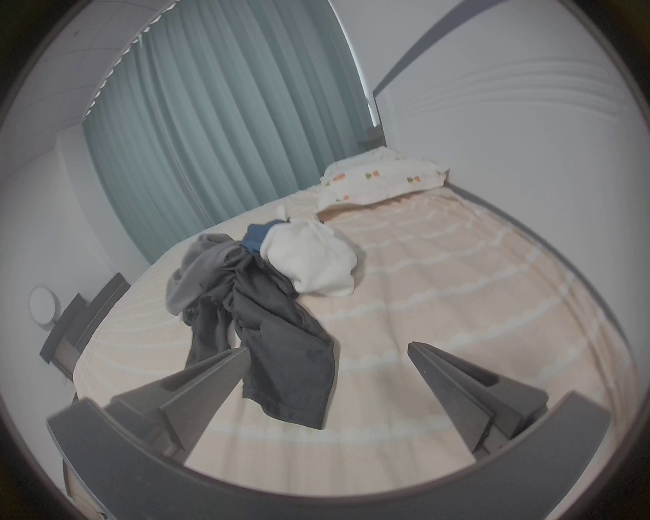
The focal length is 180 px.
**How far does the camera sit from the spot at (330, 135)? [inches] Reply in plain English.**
The range from the camera to the spot at (330, 135) is 47.0 in.

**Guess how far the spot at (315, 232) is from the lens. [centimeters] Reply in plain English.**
The distance from the camera to the spot at (315, 232) is 30.3 cm.

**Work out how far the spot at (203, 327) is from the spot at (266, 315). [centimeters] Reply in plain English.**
The estimated distance from the spot at (266, 315) to the spot at (203, 327) is 15.7 cm.

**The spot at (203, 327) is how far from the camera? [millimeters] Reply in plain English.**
The depth of the spot at (203, 327) is 279 mm.

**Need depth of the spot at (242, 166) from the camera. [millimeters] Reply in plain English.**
The camera sees the spot at (242, 166) at a depth of 1298 mm.

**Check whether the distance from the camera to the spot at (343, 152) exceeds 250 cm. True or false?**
False.

